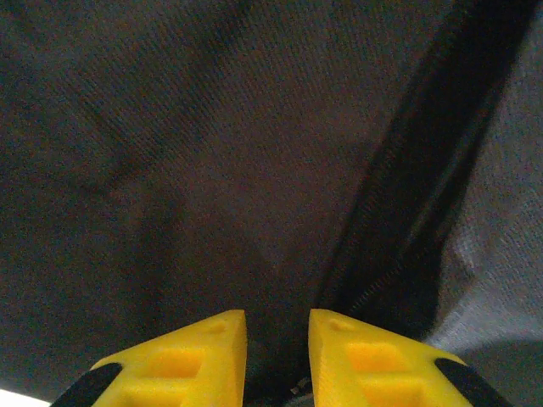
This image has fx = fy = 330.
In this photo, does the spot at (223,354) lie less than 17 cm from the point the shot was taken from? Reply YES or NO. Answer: YES
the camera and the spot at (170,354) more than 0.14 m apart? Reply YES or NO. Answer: NO
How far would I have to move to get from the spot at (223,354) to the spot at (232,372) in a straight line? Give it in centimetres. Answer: 0.5 cm
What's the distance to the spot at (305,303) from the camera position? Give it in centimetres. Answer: 10.5 cm
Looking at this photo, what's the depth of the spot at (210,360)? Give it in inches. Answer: 2.6 in
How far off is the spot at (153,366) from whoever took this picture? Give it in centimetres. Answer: 6.6 cm
